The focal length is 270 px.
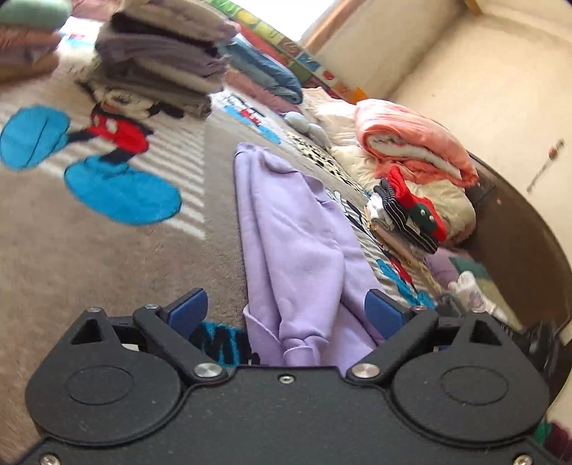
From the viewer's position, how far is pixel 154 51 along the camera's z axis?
32.5cm

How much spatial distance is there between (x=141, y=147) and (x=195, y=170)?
72 millimetres

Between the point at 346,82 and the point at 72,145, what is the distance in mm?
1955

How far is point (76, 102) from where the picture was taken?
0.748 ft

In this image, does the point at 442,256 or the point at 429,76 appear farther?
the point at 429,76

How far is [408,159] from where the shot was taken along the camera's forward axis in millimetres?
999

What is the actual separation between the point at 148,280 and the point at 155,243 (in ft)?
0.12

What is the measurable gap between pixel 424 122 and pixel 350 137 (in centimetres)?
41.5

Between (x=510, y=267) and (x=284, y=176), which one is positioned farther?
(x=510, y=267)

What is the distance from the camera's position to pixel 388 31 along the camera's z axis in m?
1.48

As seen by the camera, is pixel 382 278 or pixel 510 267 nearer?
pixel 382 278

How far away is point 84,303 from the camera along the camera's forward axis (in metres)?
0.11

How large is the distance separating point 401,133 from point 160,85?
910 mm

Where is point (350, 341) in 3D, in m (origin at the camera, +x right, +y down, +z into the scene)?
(0.059, 0.105, 0.231)

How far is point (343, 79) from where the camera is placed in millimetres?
1703

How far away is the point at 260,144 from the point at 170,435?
565 millimetres

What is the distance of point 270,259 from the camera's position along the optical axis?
0.734 ft

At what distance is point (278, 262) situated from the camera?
223 millimetres

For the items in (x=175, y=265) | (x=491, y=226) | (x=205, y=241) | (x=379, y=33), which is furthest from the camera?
(x=379, y=33)

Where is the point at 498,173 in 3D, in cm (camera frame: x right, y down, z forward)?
(111.5, -30.0, 105.7)

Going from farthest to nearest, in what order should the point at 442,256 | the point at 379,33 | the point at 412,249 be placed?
the point at 379,33 → the point at 442,256 → the point at 412,249

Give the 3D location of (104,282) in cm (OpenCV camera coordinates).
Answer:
(-11.1, 3.1, 13.2)

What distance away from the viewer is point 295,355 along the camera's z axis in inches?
5.67
